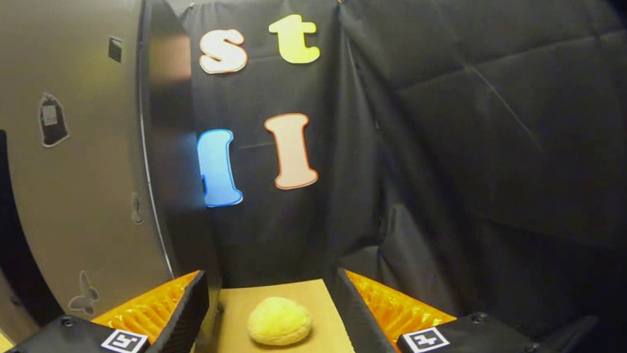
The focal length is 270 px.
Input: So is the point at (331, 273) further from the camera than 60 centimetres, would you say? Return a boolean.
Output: True
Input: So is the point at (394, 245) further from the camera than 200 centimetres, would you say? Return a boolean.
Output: False
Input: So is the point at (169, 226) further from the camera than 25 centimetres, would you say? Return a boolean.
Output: True
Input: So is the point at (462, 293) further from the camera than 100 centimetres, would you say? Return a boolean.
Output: False
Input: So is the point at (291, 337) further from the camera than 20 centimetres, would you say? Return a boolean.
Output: True
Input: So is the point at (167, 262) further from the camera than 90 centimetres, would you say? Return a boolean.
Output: False
